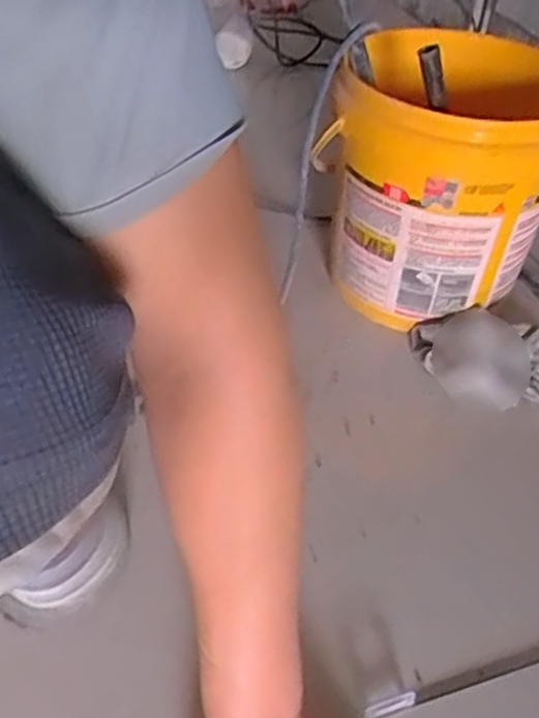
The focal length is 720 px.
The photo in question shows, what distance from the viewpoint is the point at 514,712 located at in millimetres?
566

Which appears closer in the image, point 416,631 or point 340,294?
point 416,631

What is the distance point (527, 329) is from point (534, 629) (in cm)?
29.4

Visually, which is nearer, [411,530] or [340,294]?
[411,530]

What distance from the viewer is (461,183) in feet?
2.066

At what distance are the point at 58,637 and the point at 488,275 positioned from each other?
499 mm

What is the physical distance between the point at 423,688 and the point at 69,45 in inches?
17.85

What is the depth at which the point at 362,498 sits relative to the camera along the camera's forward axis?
0.601 m

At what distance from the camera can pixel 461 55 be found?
71.8 centimetres

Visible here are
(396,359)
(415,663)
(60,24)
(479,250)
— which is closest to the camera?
(60,24)

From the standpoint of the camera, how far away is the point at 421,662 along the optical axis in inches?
19.65

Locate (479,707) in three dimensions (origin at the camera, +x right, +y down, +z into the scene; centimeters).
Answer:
(16.9, 28.1, 58.1)

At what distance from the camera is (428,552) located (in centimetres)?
55.9

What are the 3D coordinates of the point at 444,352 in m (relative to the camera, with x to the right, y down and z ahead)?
(0.179, -0.007, 0.738)

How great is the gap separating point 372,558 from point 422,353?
257 millimetres

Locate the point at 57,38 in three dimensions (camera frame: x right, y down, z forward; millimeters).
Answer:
(-63, -96, 218)

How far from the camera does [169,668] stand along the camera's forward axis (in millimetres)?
495

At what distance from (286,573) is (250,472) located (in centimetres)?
7.0

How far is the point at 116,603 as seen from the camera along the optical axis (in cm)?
52.2

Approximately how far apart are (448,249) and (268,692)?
0.439m

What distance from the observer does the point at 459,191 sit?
2.095 feet

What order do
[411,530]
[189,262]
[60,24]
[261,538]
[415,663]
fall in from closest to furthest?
1. [60,24]
2. [189,262]
3. [261,538]
4. [415,663]
5. [411,530]

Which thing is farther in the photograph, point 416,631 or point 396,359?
point 396,359
